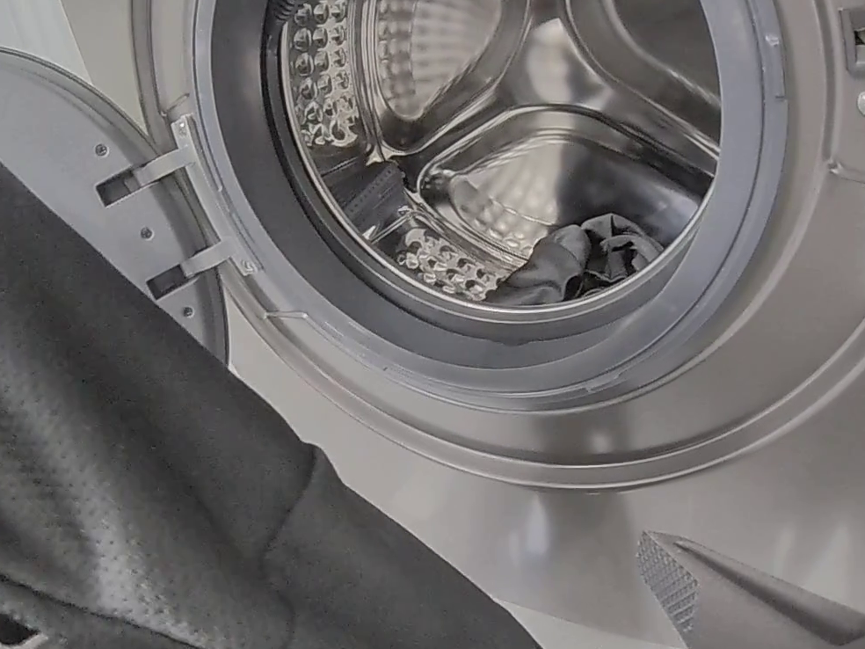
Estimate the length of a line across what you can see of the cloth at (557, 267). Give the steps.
Actual size ≈ 15.1 cm
Edge pixels: (496, 288), (648, 236)
Size in the image = √((648 - 496)² + (288 - 236)²) = 161 px
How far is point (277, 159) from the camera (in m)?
0.324
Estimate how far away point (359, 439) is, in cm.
38.6
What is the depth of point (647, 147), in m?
0.408
